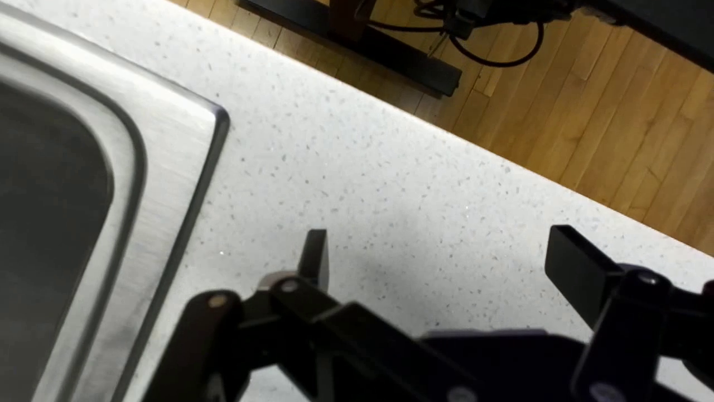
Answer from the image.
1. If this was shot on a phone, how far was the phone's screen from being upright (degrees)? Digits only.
80
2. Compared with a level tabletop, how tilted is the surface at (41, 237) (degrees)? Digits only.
1
